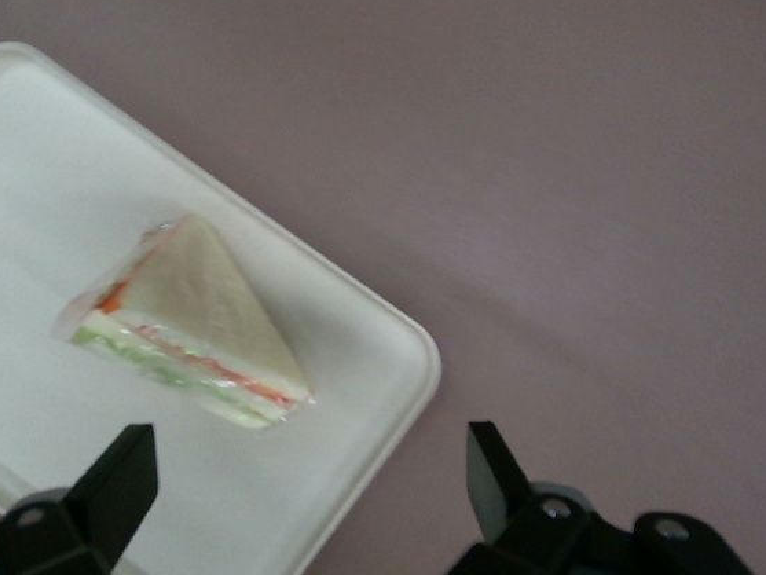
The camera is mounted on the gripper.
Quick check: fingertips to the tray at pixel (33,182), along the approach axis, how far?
about 8.7 inches
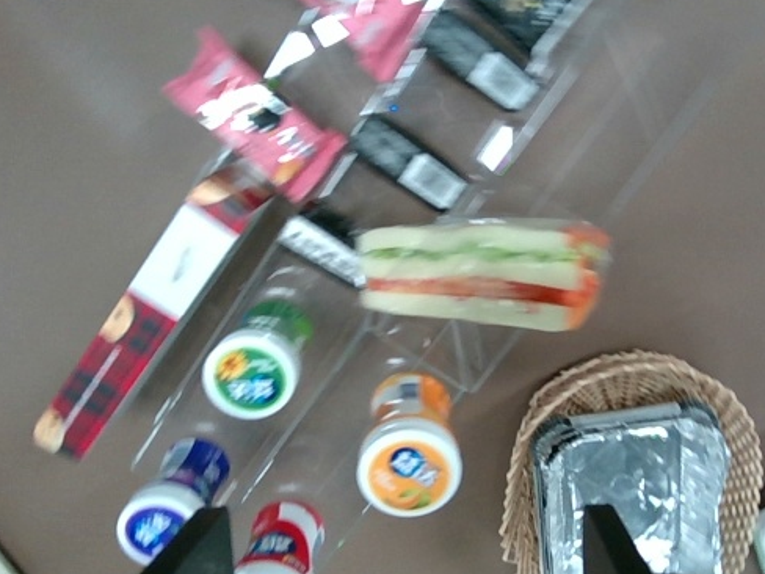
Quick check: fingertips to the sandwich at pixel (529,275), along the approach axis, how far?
about 5.3 inches
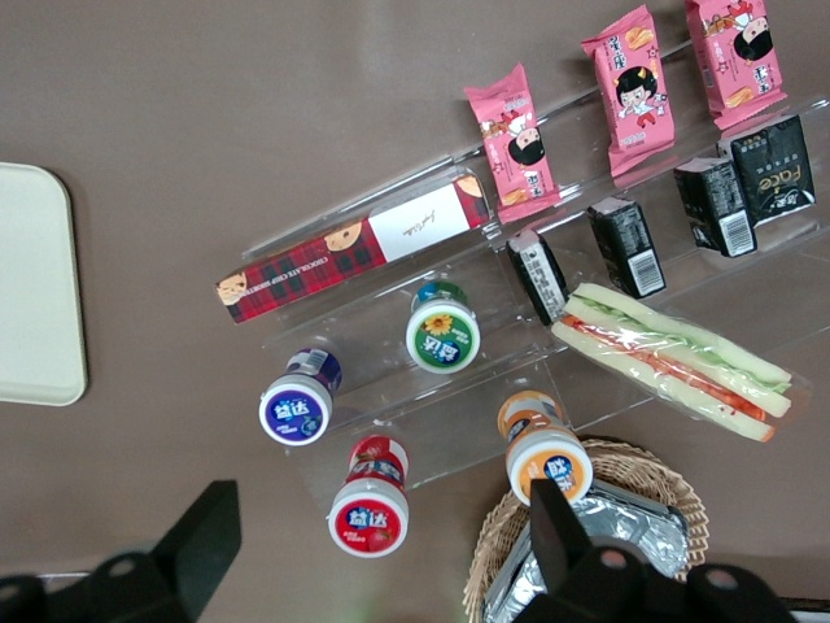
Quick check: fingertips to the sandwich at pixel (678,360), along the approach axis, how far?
about 6.6 inches
